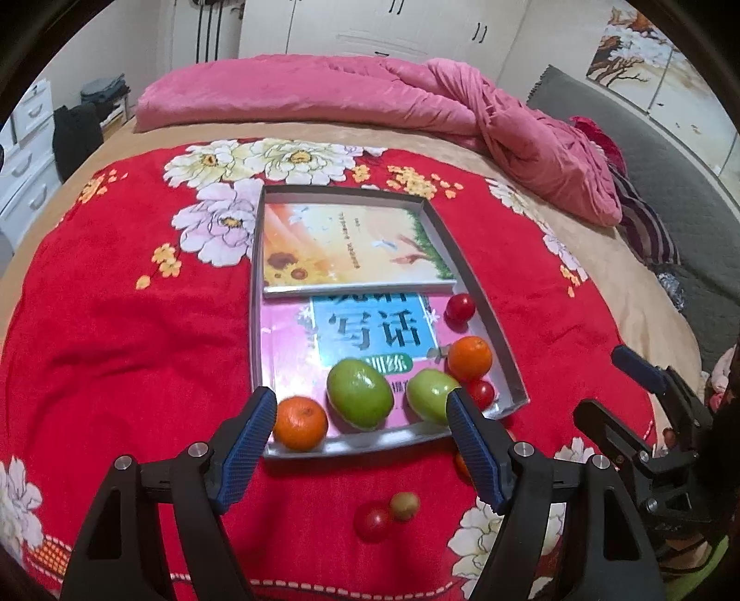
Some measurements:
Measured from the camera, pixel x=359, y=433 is 20cm away.
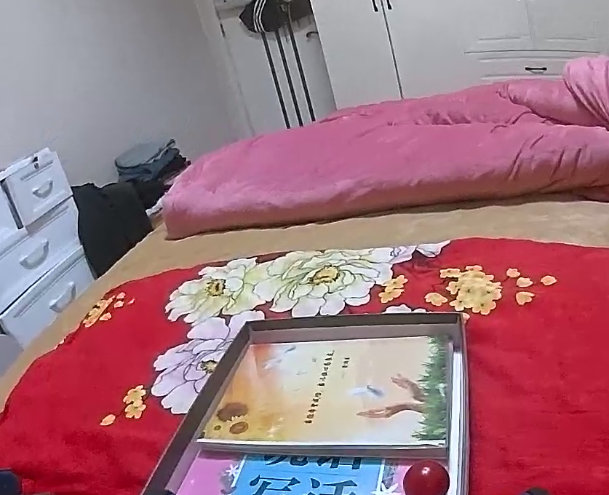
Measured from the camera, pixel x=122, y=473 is 34cm away.
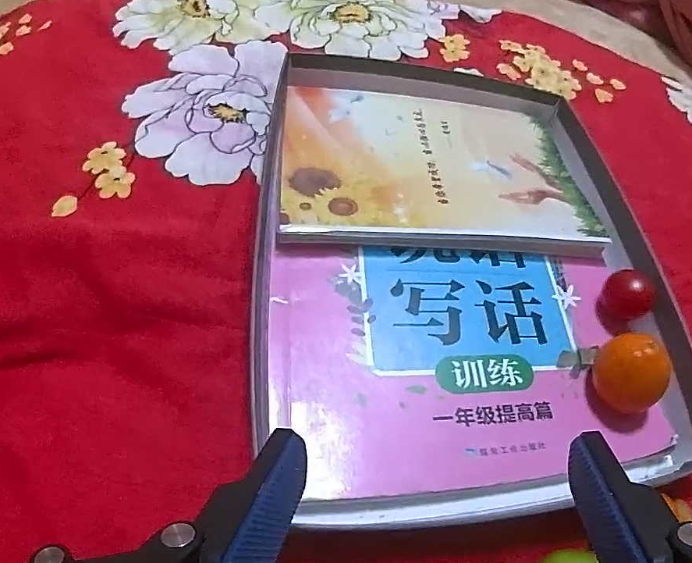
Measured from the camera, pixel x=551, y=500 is 17cm away.
